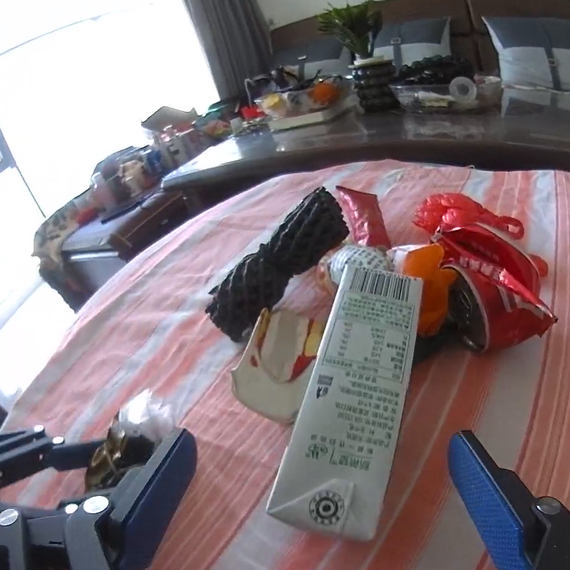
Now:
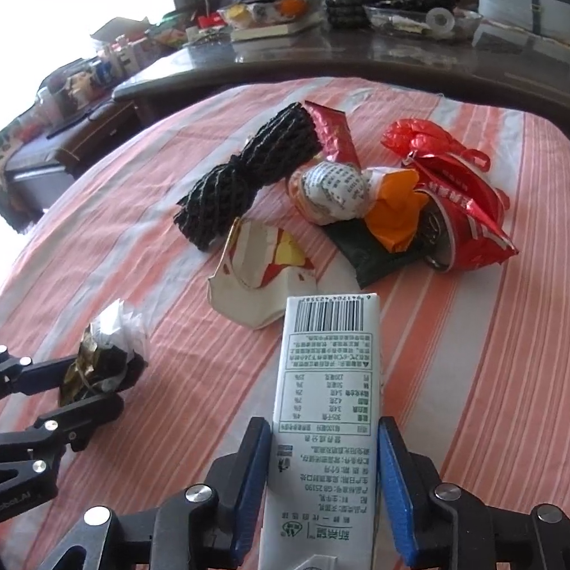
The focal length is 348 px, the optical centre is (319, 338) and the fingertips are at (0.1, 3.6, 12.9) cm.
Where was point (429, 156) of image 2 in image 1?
[456, 229]
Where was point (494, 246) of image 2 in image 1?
[531, 317]
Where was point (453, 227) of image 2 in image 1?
[483, 301]
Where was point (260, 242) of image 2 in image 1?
[290, 333]
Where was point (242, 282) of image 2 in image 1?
[270, 374]
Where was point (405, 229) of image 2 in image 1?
[434, 310]
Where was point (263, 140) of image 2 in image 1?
[288, 226]
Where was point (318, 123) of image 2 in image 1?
[348, 208]
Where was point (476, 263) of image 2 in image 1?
[514, 338]
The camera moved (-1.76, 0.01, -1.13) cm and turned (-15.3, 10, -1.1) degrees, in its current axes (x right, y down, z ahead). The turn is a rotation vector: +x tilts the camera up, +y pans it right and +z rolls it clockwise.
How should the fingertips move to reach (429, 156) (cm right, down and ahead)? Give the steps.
In image 1: (456, 229)
Lens distortion: too large to triangulate
Depth: about 19.3 cm
Right of the camera: about 7.1 cm
Down from the camera: about -11.7 cm
Offset = (right, down, depth) - fingertips = (7.1, -11.7, 19.3) - (0.1, 3.6, 12.9) = (7.0, -15.3, 6.4) cm
Between the fingers? no
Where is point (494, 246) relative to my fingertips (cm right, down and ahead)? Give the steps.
In image 1: (531, 317)
Lens distortion: too large to triangulate
Depth: about 17.1 cm
Right of the camera: about 9.8 cm
Down from the camera: about -5.1 cm
Offset = (right, down, depth) - fingertips = (9.8, -5.1, 17.1) - (0.1, 3.6, 12.9) = (9.7, -8.7, 4.2) cm
Between the fingers? no
